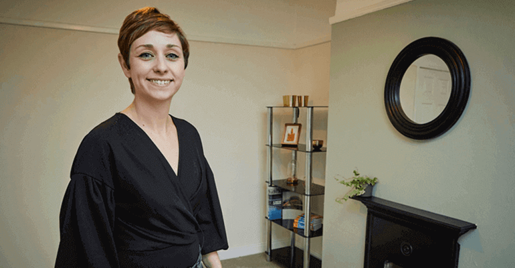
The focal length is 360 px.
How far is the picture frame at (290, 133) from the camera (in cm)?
343.2
